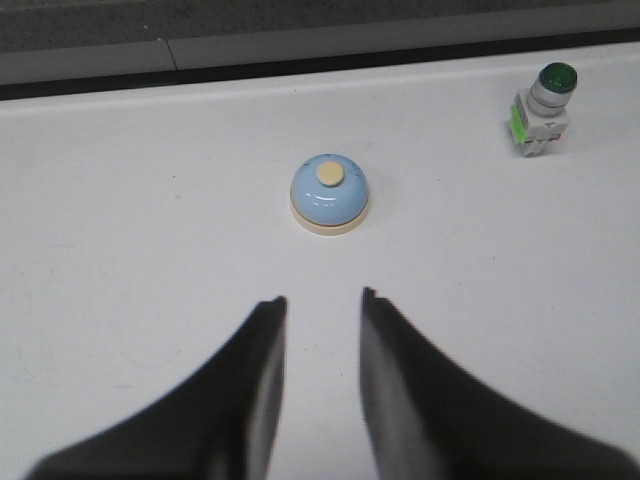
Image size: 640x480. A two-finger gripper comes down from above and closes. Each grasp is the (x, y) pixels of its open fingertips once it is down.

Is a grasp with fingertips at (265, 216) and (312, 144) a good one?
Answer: No

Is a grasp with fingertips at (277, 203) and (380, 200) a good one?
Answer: Yes

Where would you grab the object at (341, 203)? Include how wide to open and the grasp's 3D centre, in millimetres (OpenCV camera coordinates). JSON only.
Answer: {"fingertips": [[277, 196], [380, 198]], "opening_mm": 81, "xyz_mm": [6, -16, 382]}

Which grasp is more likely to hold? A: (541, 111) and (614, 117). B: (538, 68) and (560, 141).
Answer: B

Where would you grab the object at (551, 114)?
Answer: [[515, 86], [577, 115]]

